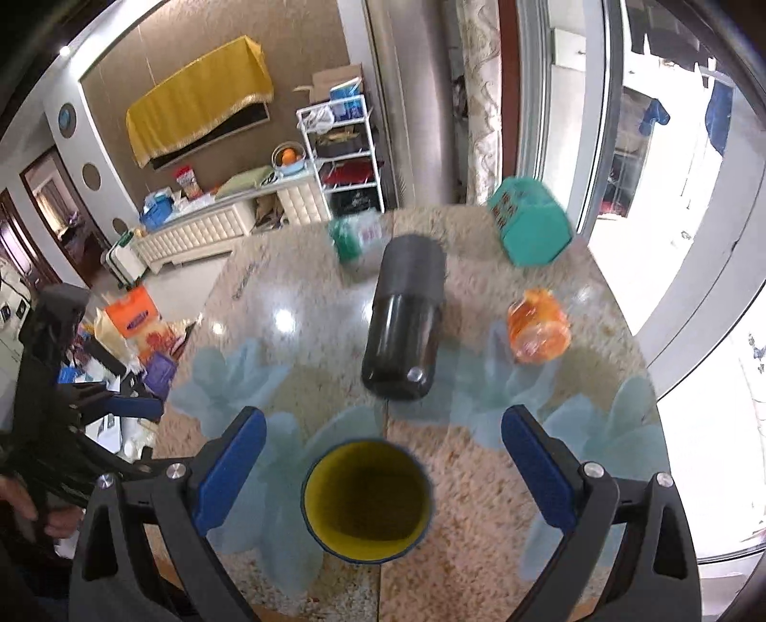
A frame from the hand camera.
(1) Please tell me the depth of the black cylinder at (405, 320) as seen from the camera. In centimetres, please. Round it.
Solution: Somewhere near 27 centimetres.
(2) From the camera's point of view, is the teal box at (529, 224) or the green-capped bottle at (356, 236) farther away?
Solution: Probably the green-capped bottle.
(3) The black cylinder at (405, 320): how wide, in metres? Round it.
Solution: About 0.07 metres, judging by the image.
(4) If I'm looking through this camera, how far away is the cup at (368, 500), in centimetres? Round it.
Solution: Approximately 23 centimetres.
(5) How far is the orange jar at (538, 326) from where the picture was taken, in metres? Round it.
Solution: That's 0.25 metres.
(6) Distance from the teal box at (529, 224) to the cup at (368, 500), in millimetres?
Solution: About 356 millimetres, straight-line.
